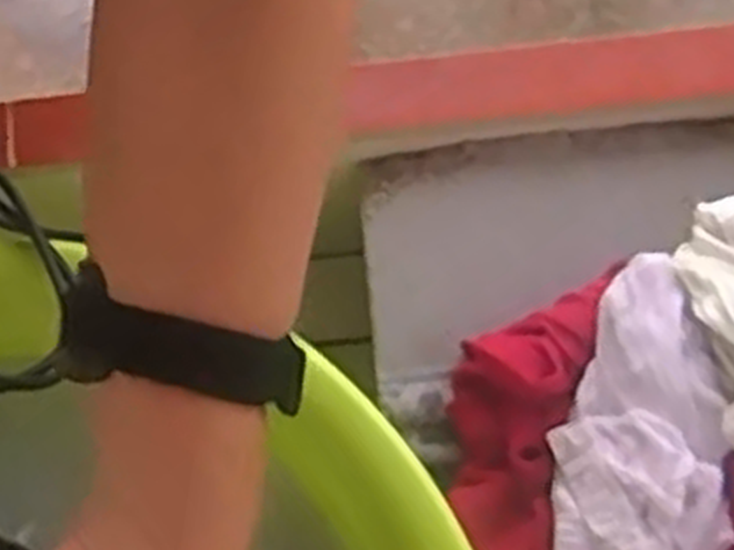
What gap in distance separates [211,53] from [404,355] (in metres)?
0.26

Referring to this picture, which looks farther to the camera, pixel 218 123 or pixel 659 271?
pixel 659 271

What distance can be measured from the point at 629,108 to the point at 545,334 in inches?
4.28

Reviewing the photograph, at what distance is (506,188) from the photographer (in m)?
0.54

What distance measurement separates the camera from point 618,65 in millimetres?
532

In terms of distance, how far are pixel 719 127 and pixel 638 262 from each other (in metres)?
0.10

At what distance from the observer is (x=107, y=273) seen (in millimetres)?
344

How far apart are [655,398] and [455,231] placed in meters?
0.11

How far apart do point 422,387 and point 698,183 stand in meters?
0.16

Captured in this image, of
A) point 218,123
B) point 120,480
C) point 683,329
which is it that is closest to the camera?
point 218,123

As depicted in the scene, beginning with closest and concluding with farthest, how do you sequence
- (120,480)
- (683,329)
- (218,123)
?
(218,123) → (120,480) → (683,329)

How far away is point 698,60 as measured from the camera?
526mm

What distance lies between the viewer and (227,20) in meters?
0.30

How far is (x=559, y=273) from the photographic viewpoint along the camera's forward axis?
1.762 feet

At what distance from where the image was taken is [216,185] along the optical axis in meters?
0.32

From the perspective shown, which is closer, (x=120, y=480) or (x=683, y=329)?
(x=120, y=480)

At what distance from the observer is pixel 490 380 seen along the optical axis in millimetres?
519

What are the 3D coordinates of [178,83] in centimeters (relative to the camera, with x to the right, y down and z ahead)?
(-5.4, -5.4, 31.7)

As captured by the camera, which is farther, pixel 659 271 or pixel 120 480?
pixel 659 271

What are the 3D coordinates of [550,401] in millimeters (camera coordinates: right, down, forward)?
(77, 52, 516)

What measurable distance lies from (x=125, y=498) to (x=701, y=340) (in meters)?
0.25

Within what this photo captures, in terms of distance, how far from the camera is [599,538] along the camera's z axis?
478 millimetres

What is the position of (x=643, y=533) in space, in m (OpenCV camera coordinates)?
(0.105, 0.097, 0.476)
